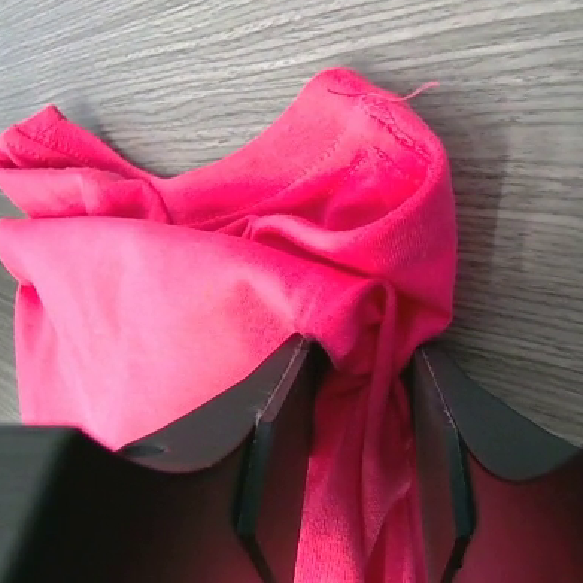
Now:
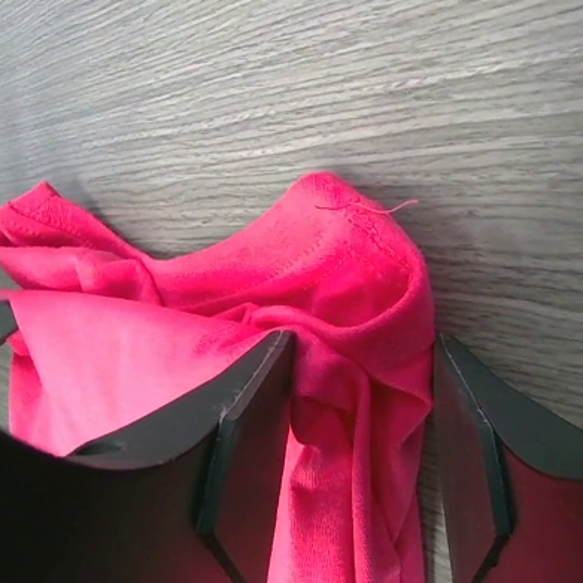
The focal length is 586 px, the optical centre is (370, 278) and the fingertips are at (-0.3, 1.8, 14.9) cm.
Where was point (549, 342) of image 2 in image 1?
out of view
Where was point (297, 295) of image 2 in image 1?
[310, 208]
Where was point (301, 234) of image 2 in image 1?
[317, 139]
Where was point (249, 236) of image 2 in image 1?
[262, 144]
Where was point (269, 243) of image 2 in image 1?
[282, 151]
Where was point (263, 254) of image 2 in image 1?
[275, 163]
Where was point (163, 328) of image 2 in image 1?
[158, 243]
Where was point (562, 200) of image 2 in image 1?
out of view
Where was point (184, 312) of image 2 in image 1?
[186, 227]
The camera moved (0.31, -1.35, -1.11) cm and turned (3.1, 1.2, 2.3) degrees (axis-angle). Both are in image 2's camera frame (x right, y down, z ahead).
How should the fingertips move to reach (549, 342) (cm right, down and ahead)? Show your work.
In image 1: out of view, so can't triangulate
Estimated depth: about 13.4 cm
Right of the camera = (x - centre x) * depth / focal length = (549 - 370) * 13.4 / 586 = 4.1 cm
Down from the camera = (y - centre y) * depth / focal length = (342 - 278) * 13.4 / 586 = 1.5 cm
From the fingertips = (right, down, depth) - fingertips = (4.1, 1.5, 13.4) - (-0.3, 1.8, 14.9) = (4.4, -0.3, -1.5) cm
Between the fingers? maybe
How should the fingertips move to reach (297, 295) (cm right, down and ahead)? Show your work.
In image 1: (310, 208)
Lens distortion: small
Without the rotation = (310, 208) rotated by (-3.1, -1.2, -2.3) degrees = (296, 243)
Disparity in y = 243 - 295 = -52 px
Pixels from centre = 243 - 278 = -35 px
Depth = (focal length * move down - pixels from centre * move ahead) / disparity = (586 * (-1.35) - (-35) * (-1.11)) / (-52) = (-791.1 - 38.85) / (-52) = -829.95 / (-52) = 16.0 cm
Right of the camera = (x - centre x) * depth / focal length = (297 - 370) * 16.0 / 586 = -2.0 cm
Down from the camera = (y - centre y) * depth / focal length = (295 - 278) * 16.0 / 586 = 0.5 cm
From the fingertips = (right, down, depth) - fingertips = (-2.0, 0.5, 16.0) - (-0.3, 1.8, 14.9) = (-1.7, -1.3, 1.1) cm
Between the fingers? no
